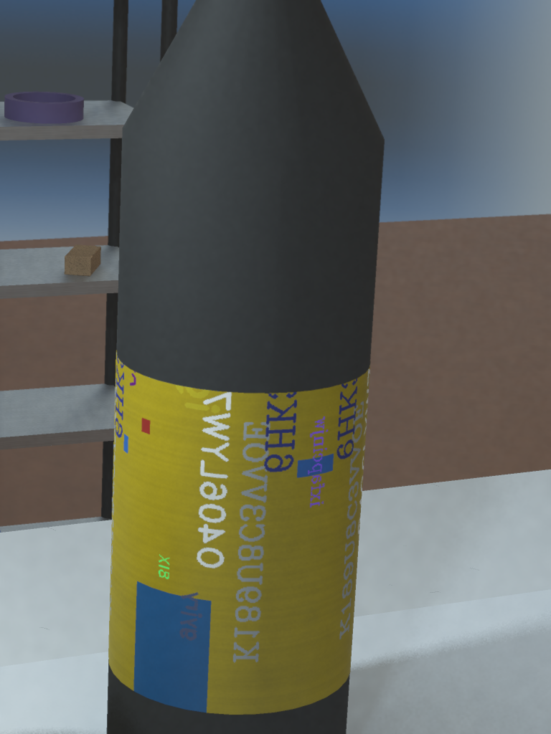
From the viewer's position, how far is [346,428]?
0.642 meters

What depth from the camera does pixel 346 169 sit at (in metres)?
0.611

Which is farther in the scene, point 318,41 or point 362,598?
point 362,598

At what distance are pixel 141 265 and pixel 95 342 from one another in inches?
143.03

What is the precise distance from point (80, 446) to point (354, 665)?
279.7 centimetres

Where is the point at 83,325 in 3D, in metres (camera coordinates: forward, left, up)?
(4.380, 0.440, 0.096)

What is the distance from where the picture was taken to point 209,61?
1.994ft

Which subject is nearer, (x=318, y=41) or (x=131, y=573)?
(x=318, y=41)

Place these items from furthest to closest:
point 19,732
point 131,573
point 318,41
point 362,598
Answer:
point 362,598 > point 19,732 > point 131,573 > point 318,41

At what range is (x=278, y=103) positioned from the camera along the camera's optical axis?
602mm

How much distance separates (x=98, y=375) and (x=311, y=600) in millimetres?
3372

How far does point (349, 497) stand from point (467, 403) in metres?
3.308

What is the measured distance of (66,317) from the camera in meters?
4.439

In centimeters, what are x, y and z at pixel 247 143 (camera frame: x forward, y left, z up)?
(59.9, 0.9, 7.0)

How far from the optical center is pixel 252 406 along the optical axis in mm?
621

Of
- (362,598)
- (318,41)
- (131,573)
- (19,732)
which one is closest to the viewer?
(318,41)

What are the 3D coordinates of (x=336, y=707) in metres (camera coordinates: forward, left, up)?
(0.677, -0.022, -0.121)

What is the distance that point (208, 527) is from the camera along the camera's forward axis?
634 mm

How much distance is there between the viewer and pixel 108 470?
2.612 m

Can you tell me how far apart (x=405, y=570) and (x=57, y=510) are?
2.388 meters

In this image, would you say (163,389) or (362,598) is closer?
(163,389)

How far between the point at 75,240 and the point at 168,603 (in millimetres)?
4616

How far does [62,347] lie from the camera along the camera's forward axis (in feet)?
13.761
